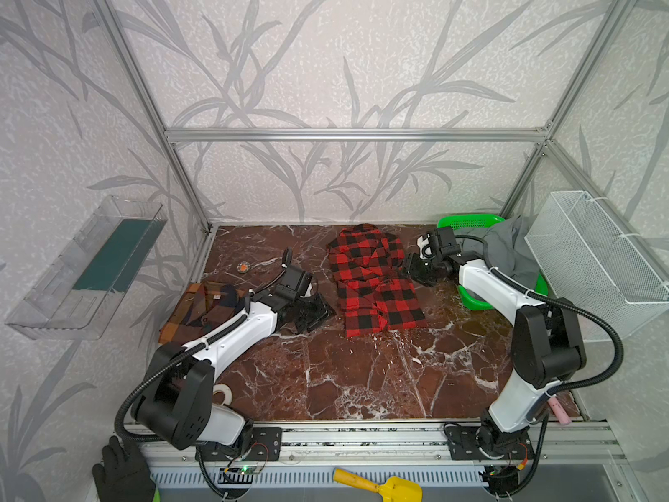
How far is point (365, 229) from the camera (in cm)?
122.5
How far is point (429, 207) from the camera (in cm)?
124.4
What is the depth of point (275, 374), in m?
0.87
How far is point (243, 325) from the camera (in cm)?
54.3
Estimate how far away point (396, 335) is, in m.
0.95
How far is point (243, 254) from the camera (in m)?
1.16
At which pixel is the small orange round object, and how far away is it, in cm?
(242, 267), 110.9 cm
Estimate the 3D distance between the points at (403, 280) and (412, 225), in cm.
31.9
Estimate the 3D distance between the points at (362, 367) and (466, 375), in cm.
29.5
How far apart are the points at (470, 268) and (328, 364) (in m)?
0.49
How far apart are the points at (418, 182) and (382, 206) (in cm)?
17.0
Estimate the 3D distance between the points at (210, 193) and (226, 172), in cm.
13.0
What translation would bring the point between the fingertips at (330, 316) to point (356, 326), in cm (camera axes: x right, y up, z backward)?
7.7, -4.0, -5.4
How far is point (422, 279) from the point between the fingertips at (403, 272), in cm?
10.3
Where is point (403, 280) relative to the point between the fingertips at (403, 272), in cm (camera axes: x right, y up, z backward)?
2.0, -3.3, -9.6
